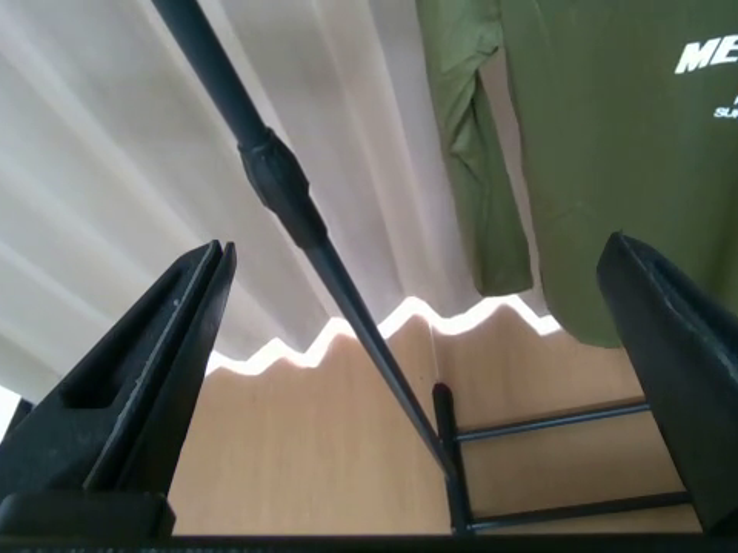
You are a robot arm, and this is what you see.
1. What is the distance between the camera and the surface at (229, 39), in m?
0.559 metres.
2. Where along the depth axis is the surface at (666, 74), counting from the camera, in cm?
29.1 centimetres.
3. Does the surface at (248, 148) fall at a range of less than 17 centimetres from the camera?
No.
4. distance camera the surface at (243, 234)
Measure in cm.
78.5 centimetres.
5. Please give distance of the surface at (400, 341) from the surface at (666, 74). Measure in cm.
81.9 centimetres.
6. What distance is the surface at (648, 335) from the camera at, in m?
0.122 metres.
